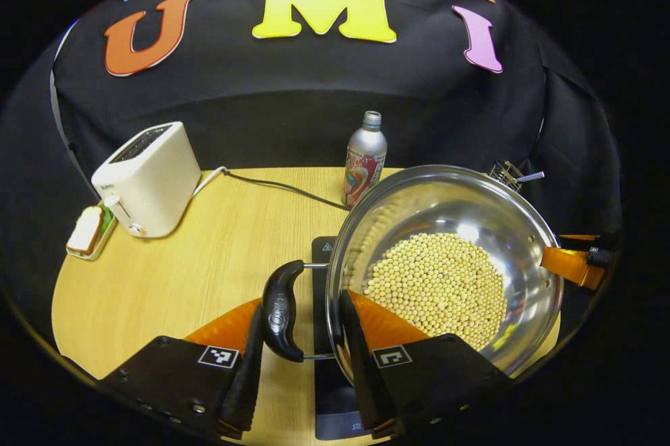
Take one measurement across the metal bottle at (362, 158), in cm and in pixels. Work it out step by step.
Actual size ≈ 5.8 cm
Edge pixels: (346, 156), (384, 161)
Apparent size = √((384 − 346)² + (161 − 156)²) = 38 px
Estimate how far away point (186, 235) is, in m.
0.33
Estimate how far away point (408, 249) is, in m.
0.21
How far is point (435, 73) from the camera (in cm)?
39.7
